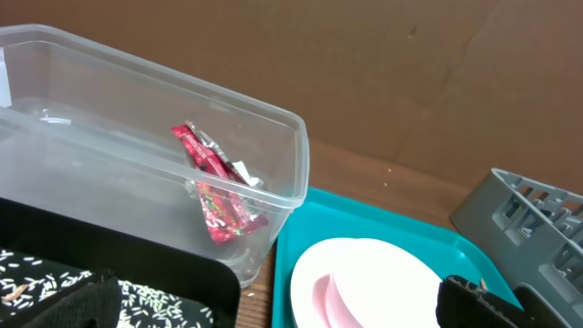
<question>Depth comparison between the spot at pixel (380,21) and the spot at pixel (360,228): which is farther?</question>
<answer>the spot at pixel (380,21)</answer>
<question>Along the viewing direction, how far away is the spot at pixel (310,298)?</question>
<answer>~0.281 m</answer>
<question>Would the spot at pixel (571,77) be farther from the viewpoint than the spot at pixel (286,215)? (yes/no)</question>
<answer>yes</answer>
<question>Looking at this photo, is the spot at pixel (83,319) or the spot at pixel (357,111) farther from where the picture was taken?</question>
<answer>the spot at pixel (357,111)</answer>
<question>What distance separates the spot at pixel (286,215) from the spot at pixel (83,319)?</question>
<answer>~0.177 m</answer>
<question>Please give distance of the spot at pixel (357,111) from the spot at pixel (380,21).</question>
<answer>~0.154 m</answer>
